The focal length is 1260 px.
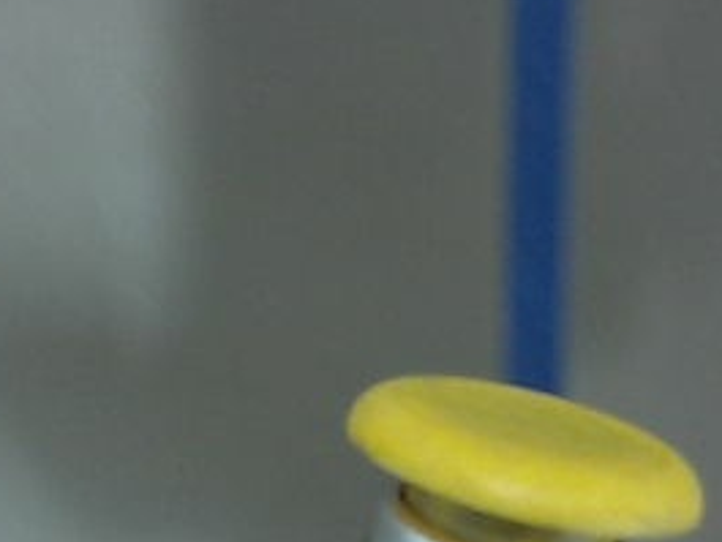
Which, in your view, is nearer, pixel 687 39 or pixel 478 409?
pixel 478 409

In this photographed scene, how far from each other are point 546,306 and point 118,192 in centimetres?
6.9

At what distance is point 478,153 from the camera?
19.5 centimetres

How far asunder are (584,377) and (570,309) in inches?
0.45

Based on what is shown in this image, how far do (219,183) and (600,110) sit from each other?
5.9 cm

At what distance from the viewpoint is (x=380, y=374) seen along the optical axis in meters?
0.20

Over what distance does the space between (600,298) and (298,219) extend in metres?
0.05

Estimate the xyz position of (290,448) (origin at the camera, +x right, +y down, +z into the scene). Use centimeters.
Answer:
(-1.1, 2.8, 19.9)

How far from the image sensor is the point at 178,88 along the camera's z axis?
18.8 centimetres

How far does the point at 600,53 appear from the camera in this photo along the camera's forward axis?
19.5 centimetres

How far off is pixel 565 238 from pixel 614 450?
61mm

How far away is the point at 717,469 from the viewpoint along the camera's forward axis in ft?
0.68

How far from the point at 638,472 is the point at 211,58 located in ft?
0.29

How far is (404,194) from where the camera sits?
0.639ft

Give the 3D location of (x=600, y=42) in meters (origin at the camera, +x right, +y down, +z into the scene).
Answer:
(0.036, -0.034, 0.194)

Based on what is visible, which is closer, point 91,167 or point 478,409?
point 478,409

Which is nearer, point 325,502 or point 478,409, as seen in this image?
point 478,409

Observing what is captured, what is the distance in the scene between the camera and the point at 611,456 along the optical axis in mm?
141

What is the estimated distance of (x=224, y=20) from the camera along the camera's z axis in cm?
18.7

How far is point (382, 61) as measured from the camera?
7.51 inches

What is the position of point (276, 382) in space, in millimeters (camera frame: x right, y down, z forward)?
(-13, 18, 197)
